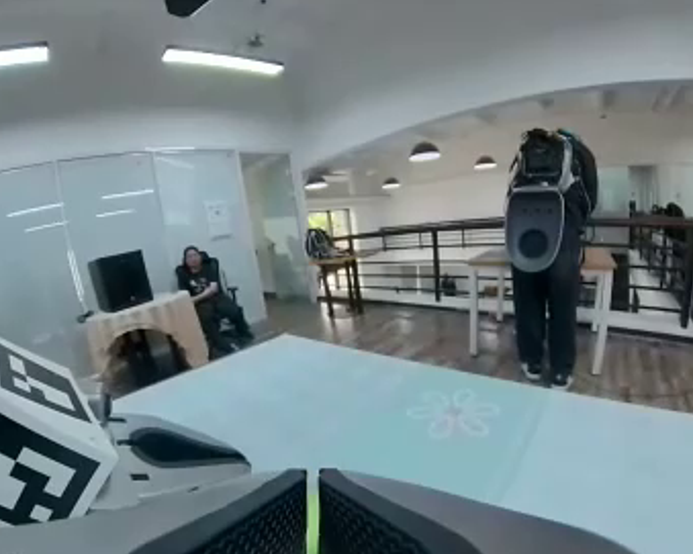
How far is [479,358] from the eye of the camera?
7.350ft

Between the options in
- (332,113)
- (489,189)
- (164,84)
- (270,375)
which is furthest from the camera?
(489,189)

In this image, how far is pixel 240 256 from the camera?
3.827 meters

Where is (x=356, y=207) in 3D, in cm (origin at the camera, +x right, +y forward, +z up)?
(22.9, 680.1, 152.7)

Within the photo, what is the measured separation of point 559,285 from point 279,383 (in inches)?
64.02

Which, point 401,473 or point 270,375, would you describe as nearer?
point 401,473

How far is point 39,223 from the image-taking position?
226.9 centimetres

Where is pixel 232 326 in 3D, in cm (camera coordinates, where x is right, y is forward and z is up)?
(-128.7, 330.4, -53.9)

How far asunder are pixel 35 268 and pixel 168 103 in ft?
7.751

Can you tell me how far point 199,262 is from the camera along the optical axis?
10.137 ft

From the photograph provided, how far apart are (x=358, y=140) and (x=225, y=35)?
1.996 m

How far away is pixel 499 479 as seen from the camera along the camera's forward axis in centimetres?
34.1

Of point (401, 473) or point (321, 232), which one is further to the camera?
point (321, 232)

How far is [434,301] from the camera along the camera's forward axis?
3651mm

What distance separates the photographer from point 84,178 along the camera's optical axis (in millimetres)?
2576

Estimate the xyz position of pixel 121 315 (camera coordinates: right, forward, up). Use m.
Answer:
(-1.784, 2.097, -0.272)

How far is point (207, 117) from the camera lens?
3.488 meters

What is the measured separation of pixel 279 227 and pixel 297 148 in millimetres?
1208

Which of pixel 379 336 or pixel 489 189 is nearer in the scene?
pixel 379 336

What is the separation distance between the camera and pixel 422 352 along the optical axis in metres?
2.494

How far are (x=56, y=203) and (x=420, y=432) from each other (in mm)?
3730

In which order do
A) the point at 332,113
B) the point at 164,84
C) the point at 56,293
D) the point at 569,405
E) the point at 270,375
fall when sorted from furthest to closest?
the point at 332,113, the point at 164,84, the point at 56,293, the point at 270,375, the point at 569,405

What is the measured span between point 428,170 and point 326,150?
2462 millimetres
